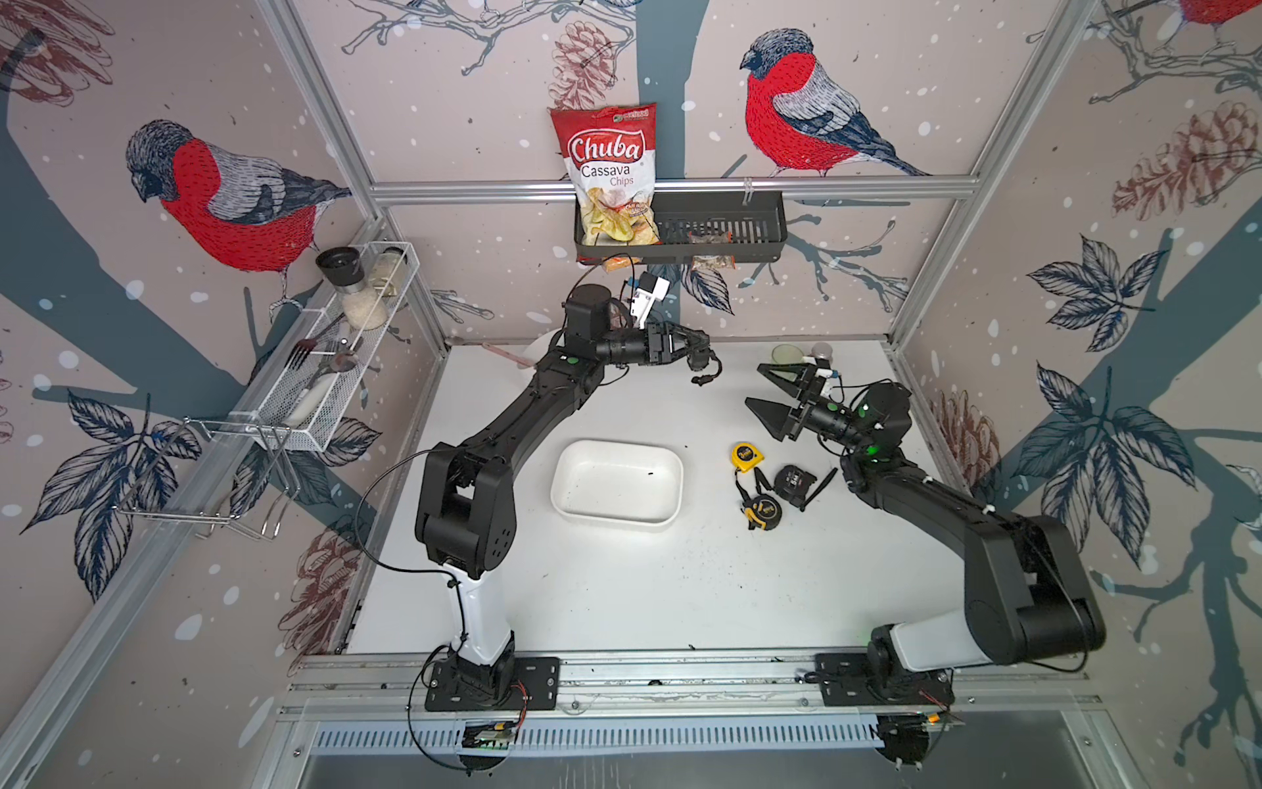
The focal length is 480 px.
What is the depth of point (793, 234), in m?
1.075
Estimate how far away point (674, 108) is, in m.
0.876
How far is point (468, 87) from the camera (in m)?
0.828
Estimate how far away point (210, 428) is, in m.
0.610
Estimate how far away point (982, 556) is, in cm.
45.7
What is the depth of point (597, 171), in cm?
84.3
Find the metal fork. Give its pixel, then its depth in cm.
(304, 348), 72.0 cm
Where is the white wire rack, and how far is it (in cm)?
(302, 400), 70.3 cm
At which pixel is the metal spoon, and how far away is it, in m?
(340, 361), 0.719 m
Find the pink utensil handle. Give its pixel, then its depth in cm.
(499, 351), 102.4 cm
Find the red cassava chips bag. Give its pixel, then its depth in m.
(611, 148), 0.829 m
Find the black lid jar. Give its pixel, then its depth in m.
(363, 310), 0.792 m
